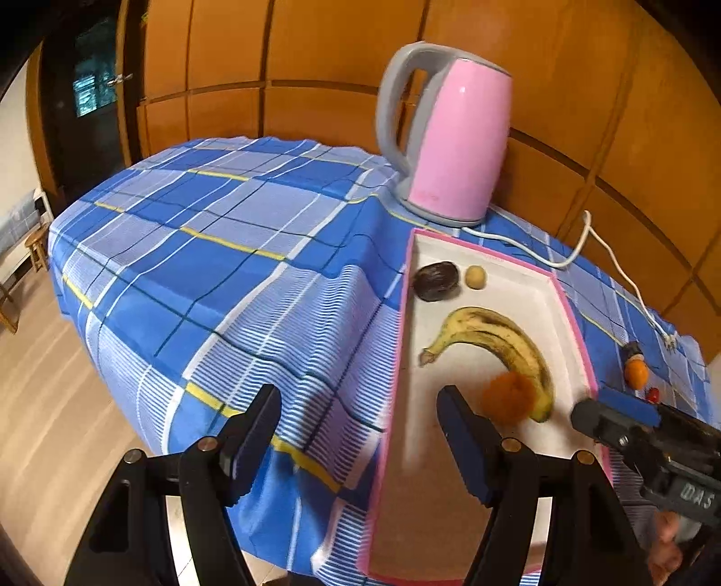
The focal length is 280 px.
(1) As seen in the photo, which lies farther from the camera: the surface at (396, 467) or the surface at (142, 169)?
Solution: surface at (142, 169)
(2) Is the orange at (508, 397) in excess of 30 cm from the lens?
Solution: No
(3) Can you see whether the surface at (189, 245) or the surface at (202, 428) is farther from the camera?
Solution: surface at (189, 245)
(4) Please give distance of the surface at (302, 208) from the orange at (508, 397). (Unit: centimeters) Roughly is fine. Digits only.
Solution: 32
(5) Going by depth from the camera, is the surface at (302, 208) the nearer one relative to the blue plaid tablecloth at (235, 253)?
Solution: No
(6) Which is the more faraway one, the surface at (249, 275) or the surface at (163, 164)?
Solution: surface at (163, 164)
